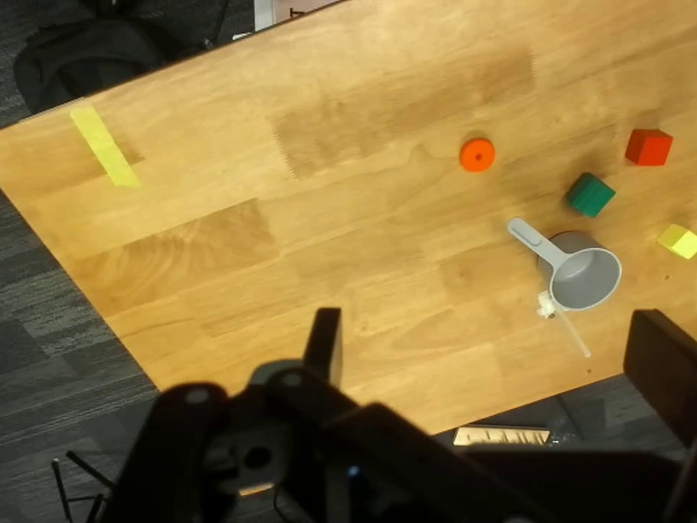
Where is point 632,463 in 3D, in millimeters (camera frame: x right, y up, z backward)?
(49, -35, -89)

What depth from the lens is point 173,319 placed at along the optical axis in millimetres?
669

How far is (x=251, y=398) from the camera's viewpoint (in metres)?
0.116

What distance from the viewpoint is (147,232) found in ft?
1.992

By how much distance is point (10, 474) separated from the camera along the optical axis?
1955mm

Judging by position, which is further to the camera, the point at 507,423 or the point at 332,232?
the point at 507,423

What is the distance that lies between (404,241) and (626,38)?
0.311m

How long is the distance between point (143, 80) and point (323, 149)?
183 millimetres

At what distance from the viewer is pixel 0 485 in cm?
198.2

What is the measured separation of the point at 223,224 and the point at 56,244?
18.1cm

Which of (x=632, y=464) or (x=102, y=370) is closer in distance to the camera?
(x=632, y=464)

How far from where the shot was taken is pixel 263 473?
4.59 inches

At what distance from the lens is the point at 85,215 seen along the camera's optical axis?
0.593 meters

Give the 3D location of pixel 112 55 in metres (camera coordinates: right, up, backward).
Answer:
(-0.475, 0.416, -1.113)

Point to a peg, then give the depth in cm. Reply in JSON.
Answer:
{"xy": [574, 335], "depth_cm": 68.7}

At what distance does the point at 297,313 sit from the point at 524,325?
0.302 meters

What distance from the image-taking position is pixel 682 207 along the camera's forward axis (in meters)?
0.625

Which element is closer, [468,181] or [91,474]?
[468,181]
